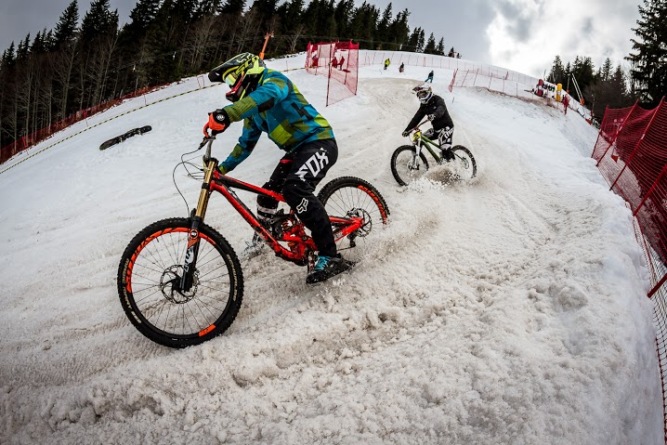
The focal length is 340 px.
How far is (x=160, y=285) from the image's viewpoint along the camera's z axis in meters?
2.86

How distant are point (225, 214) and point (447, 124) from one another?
204 inches

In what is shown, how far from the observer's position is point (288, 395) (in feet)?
8.30

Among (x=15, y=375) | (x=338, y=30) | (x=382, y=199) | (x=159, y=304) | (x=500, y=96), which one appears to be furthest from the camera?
(x=338, y=30)

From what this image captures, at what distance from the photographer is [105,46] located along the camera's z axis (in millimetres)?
43625

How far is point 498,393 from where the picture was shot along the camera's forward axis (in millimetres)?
2221

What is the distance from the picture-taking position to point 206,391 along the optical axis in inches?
100

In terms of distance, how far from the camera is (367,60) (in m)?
37.3

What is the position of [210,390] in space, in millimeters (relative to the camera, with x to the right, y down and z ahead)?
(-919, 1255, 2551)

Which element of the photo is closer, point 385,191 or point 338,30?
point 385,191

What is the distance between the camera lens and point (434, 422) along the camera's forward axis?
2.14m

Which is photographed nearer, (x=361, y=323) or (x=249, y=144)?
(x=361, y=323)

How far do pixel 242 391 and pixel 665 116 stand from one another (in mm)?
11615

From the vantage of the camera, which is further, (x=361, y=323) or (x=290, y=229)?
(x=290, y=229)

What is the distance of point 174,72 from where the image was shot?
43750mm

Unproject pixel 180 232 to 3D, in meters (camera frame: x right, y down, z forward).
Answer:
(-1.36, 0.09, 3.04)

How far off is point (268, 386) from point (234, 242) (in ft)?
9.10

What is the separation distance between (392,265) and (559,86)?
30.3m

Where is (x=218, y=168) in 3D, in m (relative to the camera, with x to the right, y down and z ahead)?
(-1.23, -0.58, 3.67)

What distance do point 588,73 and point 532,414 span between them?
89.3m

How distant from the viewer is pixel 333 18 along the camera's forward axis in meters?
62.5

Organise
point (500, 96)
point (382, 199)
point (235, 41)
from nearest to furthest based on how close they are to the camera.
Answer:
point (382, 199), point (500, 96), point (235, 41)

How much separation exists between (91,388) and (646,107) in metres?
37.9
